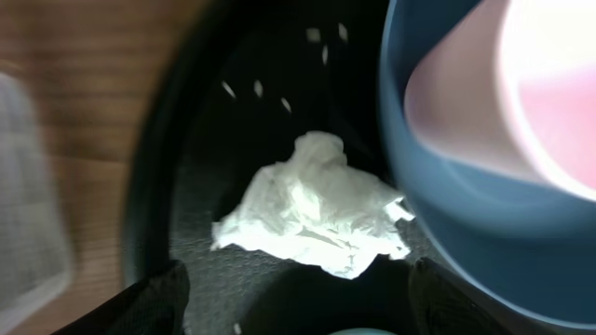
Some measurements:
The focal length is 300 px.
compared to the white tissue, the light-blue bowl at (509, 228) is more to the right in this shot.
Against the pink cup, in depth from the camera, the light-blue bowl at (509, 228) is farther.
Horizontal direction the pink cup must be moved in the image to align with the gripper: left.
